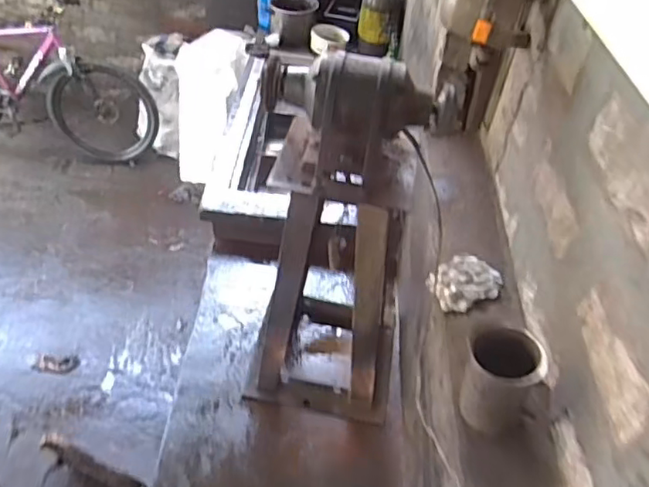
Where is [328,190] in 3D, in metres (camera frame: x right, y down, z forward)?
(0.009, -0.117, 1.262)

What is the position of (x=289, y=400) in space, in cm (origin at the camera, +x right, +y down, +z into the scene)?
(-10.9, 48.3, 175.9)

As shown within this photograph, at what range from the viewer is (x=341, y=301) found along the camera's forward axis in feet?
6.844

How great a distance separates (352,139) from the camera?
1209 millimetres

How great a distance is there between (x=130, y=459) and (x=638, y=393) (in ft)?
6.840

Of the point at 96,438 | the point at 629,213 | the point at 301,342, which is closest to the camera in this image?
the point at 629,213

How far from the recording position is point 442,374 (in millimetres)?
1287

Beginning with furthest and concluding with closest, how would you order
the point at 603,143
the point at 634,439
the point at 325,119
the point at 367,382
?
the point at 367,382 → the point at 325,119 → the point at 603,143 → the point at 634,439

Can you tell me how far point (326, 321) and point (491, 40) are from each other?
1.131 m

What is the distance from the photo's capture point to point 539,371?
0.986 m

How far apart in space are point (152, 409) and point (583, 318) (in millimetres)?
2186

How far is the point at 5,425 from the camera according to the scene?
167.6cm

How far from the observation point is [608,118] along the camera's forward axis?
3.432ft

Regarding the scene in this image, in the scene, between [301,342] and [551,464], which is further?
[301,342]

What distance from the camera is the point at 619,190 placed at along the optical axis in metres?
0.973

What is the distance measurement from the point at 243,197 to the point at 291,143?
0.943 meters

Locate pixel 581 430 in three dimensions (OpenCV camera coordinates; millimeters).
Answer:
(454, 331, 1007)

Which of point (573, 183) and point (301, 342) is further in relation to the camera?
point (301, 342)

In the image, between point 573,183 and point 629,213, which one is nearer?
point 629,213

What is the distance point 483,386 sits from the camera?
1023 mm

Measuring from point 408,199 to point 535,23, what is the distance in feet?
1.977

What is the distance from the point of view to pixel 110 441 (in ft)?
8.052

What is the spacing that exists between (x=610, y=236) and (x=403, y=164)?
0.499 metres
